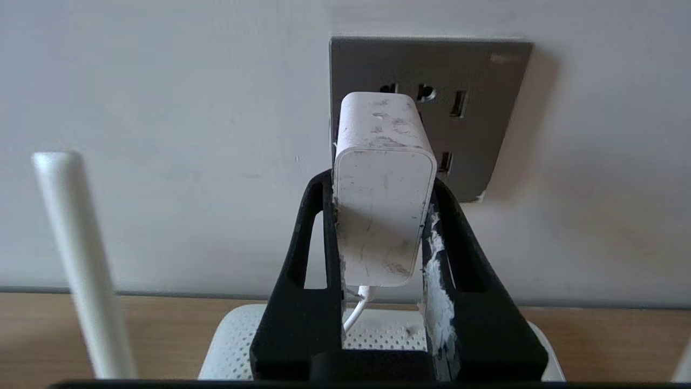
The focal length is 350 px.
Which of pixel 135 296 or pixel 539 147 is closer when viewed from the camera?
pixel 539 147

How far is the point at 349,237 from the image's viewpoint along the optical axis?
0.394ft

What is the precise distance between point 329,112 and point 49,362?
10.34 inches

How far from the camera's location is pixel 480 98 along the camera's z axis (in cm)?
17.7

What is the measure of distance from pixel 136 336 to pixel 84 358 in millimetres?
35

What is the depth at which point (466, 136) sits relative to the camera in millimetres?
190

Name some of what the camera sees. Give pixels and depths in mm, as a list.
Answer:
- small white cube-shaped adapter (383, 189): 110 mm
- dark grey square wall socket (463, 96): 177 mm

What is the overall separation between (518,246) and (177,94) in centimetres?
24.8

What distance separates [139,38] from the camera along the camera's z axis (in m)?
0.176

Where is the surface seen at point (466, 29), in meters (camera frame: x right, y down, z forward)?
(0.058, -0.082, 0.168)

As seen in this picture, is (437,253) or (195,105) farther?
(195,105)

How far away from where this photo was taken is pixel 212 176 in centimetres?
22.3

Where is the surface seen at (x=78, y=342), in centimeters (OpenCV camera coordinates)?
(-19.7, 10.6, 25.5)

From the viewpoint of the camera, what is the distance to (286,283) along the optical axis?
0.085 metres

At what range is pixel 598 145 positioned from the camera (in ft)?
0.688

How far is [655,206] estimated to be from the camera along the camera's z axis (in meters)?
0.237

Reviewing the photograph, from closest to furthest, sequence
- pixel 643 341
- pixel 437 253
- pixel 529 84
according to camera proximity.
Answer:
1. pixel 437 253
2. pixel 529 84
3. pixel 643 341

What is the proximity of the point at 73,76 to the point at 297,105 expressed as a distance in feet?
0.401
